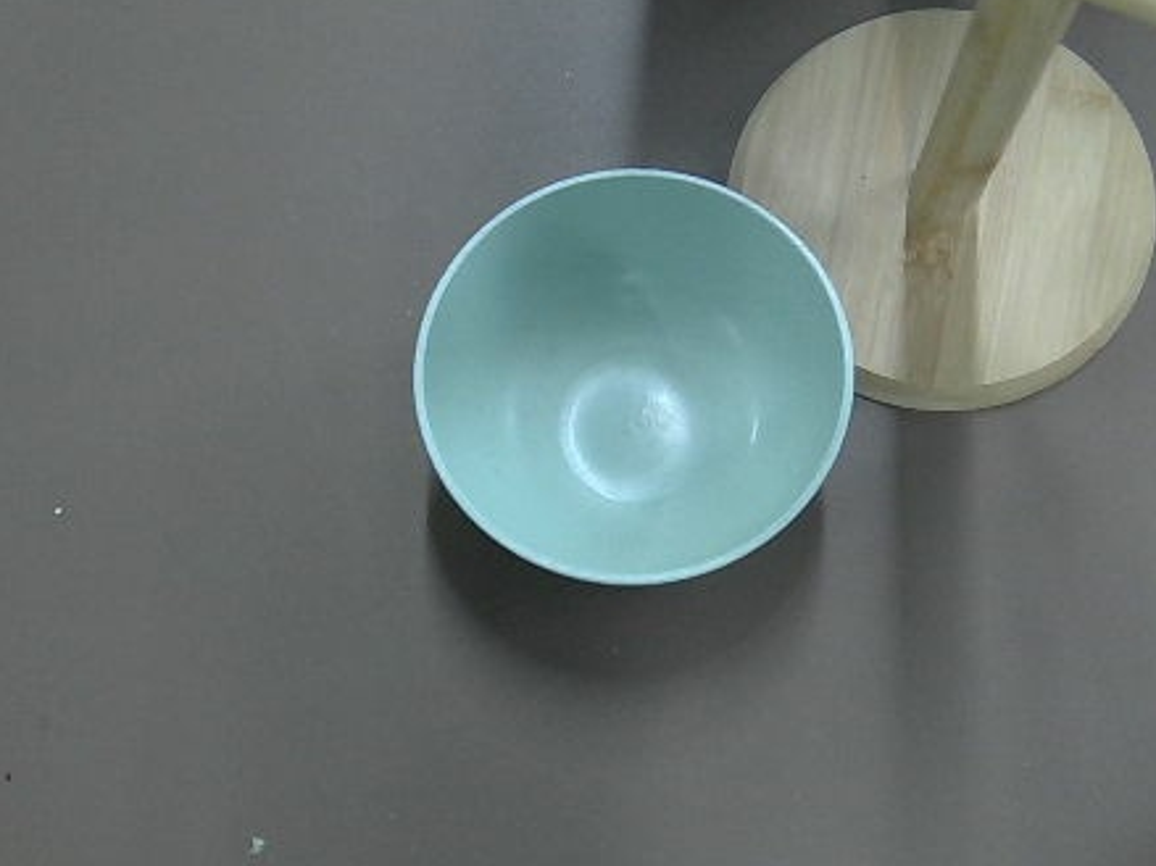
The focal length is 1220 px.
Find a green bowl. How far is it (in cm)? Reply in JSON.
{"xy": [635, 361], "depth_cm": 42.3}
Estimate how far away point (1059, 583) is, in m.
0.411
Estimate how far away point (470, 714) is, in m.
0.410
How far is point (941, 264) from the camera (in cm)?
42.4
